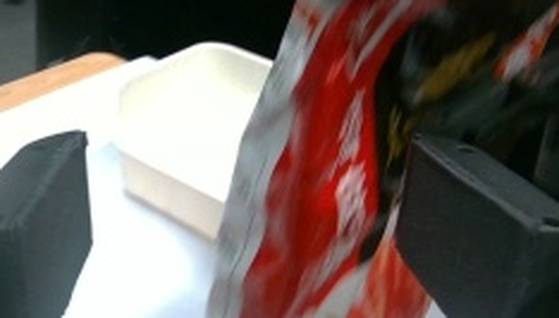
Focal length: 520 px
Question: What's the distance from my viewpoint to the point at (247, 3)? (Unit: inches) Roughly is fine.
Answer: approximately 49 in

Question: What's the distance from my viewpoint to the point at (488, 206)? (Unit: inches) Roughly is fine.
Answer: approximately 3 in

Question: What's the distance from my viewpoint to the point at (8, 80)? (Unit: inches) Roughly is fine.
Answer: approximately 71 in

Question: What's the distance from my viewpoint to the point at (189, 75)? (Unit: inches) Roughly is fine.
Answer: approximately 18 in

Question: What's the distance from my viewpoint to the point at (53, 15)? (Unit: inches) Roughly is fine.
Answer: approximately 55 in

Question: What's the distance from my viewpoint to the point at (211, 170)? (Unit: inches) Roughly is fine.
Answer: approximately 17 in

